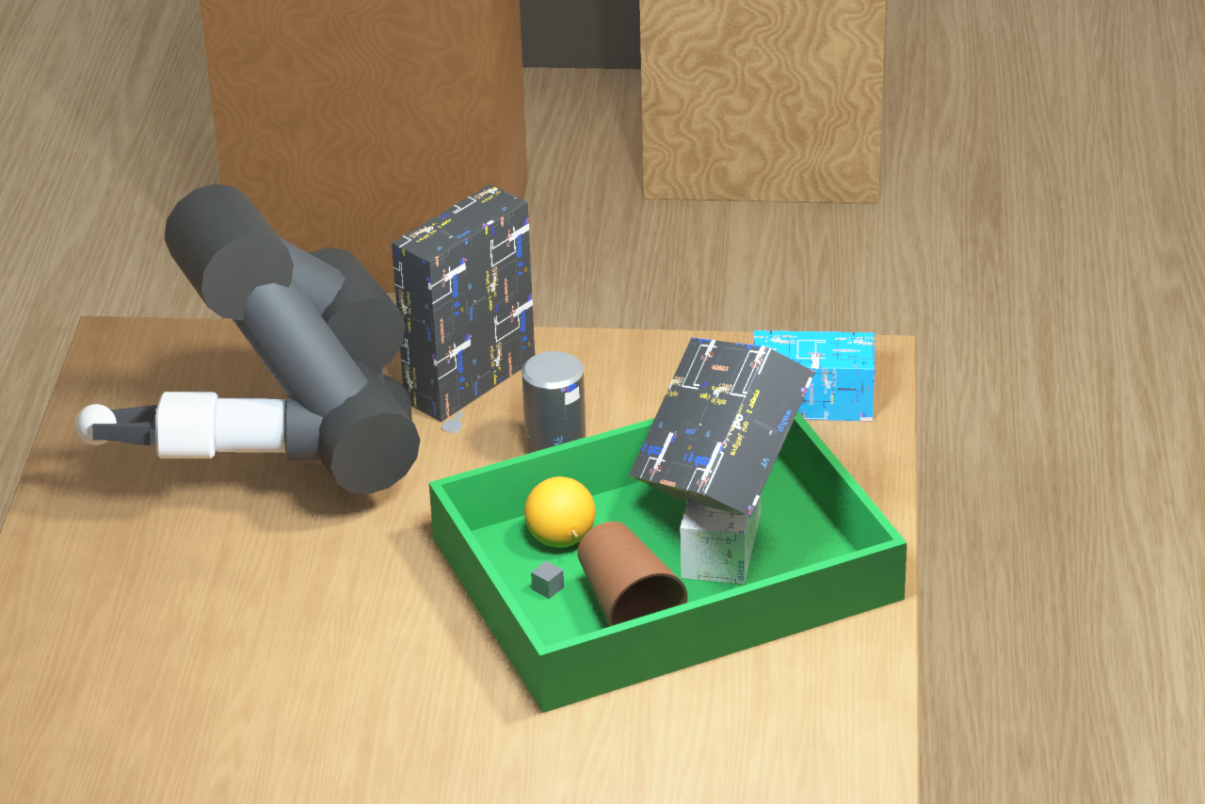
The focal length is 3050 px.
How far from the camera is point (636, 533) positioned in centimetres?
320.2

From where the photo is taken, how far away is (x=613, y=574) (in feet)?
9.95

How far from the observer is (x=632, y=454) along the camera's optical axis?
3246 millimetres

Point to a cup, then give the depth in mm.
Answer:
(627, 574), 3021 mm

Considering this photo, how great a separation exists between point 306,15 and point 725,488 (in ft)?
5.42

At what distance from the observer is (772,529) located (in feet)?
10.50

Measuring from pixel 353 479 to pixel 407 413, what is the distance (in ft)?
0.57

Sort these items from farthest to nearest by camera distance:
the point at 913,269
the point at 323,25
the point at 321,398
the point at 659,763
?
the point at 913,269
the point at 323,25
the point at 321,398
the point at 659,763

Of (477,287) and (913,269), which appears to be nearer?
(477,287)

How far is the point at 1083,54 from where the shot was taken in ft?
17.17

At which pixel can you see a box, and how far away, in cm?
(834, 369), 331.4 cm

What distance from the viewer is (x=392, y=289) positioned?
4700mm

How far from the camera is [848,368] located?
331.2cm

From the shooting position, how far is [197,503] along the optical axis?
3.27 m

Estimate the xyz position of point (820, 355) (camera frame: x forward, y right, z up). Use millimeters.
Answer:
(3332, 238, 51)

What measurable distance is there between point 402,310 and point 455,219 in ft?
0.38

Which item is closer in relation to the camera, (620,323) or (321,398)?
(321,398)

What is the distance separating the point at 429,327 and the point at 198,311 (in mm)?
1449

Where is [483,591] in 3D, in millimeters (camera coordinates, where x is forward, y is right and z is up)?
(3075, -120, -191)
